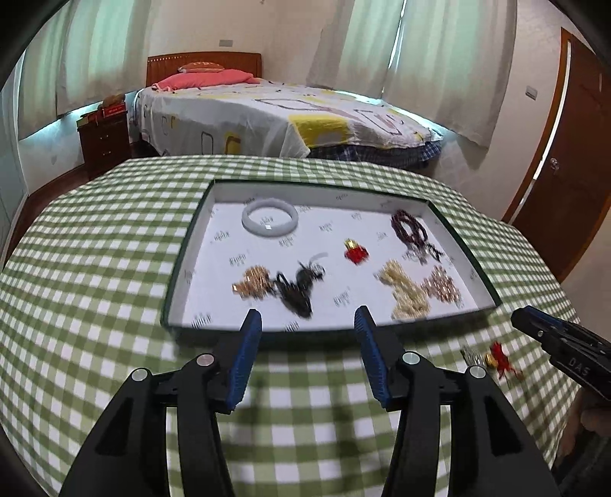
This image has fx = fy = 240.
The camera's distance to the brooch at (441, 285) comes out to 23.9 centimeters.
The red charm at (356, 252) appears at a camera distance of 25.6 centimeters.
The z-distance from the camera to the bed at (267, 115) is 51.8 centimeters.
The camera sees the black pendant at (300, 285) at a depth of 20.4 centimeters.
